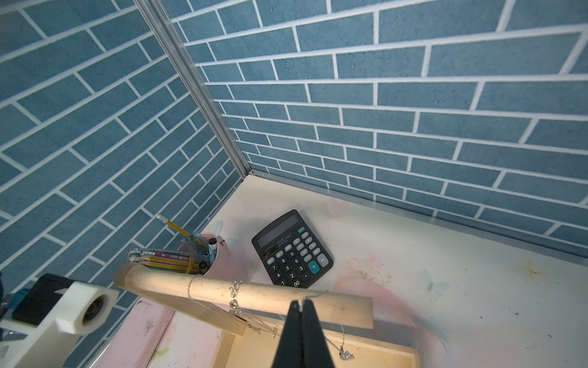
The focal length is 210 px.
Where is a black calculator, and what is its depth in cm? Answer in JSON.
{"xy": [297, 261], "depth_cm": 41.6}
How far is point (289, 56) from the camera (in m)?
0.35
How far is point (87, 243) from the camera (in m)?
0.42
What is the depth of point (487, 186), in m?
0.34
